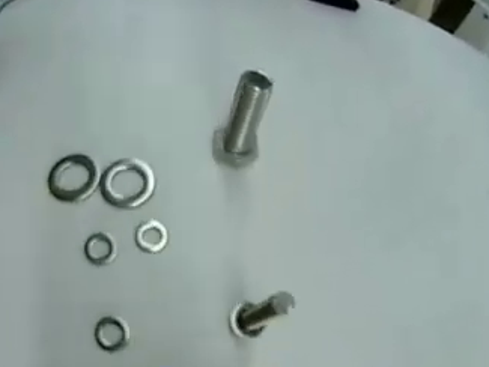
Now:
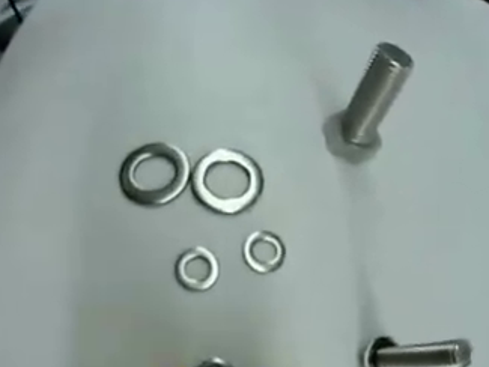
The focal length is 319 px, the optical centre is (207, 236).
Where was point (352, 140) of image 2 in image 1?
[232, 150]
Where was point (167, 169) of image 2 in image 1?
[84, 174]
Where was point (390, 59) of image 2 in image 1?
[252, 85]
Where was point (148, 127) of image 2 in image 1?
[72, 141]
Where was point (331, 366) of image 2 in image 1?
[205, 326]
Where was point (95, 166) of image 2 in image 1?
[31, 171]
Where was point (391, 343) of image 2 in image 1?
[250, 307]
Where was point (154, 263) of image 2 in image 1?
[69, 245]
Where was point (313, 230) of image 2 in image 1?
[193, 221]
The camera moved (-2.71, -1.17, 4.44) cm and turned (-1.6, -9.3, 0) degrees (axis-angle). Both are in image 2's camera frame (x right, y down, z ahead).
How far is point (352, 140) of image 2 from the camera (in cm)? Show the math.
In image 1: (232, 150)
Lens distortion: too large to triangulate
Estimated depth: about 14.7 cm
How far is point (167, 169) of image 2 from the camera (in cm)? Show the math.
In image 1: (84, 174)
Lens distortion: too large to triangulate
Estimated depth: about 15.5 cm
